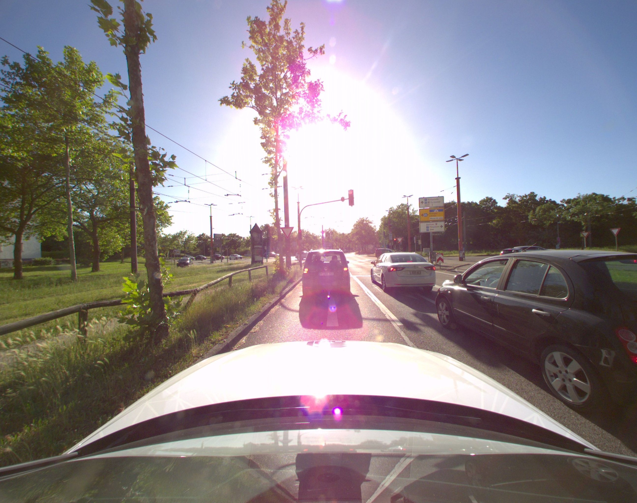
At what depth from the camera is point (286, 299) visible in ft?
25.3

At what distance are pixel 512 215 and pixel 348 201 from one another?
64751 millimetres

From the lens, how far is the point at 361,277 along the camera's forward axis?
45.6 feet

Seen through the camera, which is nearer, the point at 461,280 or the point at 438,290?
the point at 461,280

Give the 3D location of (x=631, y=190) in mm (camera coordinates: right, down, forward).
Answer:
(40232, -7677, 31118)

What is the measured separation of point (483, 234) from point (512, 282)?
7234 cm

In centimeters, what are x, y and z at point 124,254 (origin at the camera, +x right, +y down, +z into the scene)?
(-4569, 99, 5487)

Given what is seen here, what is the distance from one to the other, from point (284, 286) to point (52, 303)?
6.99 m

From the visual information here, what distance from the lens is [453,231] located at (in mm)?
64011

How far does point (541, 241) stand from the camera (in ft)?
187

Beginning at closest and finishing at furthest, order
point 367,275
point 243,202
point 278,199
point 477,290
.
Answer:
1. point 477,290
2. point 278,199
3. point 367,275
4. point 243,202

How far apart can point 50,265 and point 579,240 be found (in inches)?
3972

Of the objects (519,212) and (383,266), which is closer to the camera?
(383,266)

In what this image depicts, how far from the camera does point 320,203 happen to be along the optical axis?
1783 cm

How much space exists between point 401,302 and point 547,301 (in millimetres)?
4457

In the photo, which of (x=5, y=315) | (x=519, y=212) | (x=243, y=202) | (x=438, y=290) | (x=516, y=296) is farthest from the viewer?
(x=519, y=212)

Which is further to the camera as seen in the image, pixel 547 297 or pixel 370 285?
pixel 370 285

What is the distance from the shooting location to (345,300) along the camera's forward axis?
7499 mm

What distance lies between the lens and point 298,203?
40.3m

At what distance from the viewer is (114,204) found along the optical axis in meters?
25.9

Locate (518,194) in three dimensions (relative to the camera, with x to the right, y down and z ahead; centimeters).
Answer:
(5115, -1422, 6222)

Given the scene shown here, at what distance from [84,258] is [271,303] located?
45284 millimetres

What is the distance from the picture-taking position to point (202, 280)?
13439 mm
